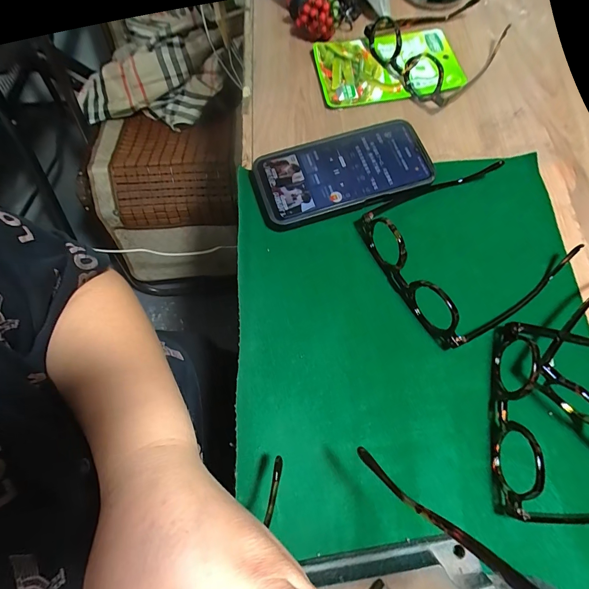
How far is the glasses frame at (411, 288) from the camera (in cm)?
29.1
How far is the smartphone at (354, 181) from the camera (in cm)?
33.0
